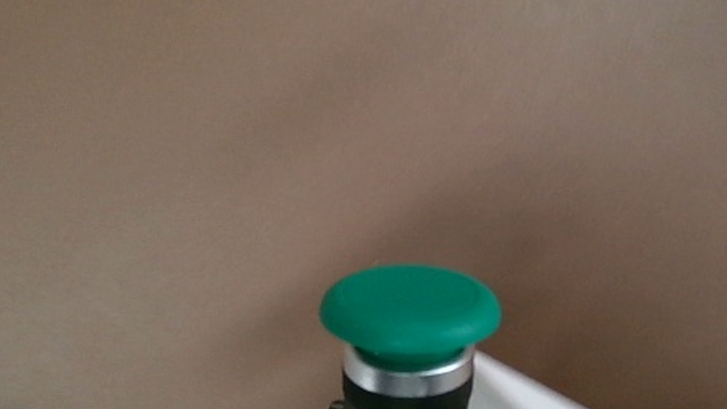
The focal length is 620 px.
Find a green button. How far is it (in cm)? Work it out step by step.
Position in the image: (408, 317)
Edge pixels: (321, 317), (499, 317)
Span in pixels = 499 − 321 = 178 px
Physical span ≈ 3.7 cm
Depth = focal length × physical span ÷ span in pixels = 620 × 3.7 ÷ 178 = 12.9 cm
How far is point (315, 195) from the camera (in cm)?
35.5
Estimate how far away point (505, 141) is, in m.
0.33
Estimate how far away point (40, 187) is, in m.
0.38
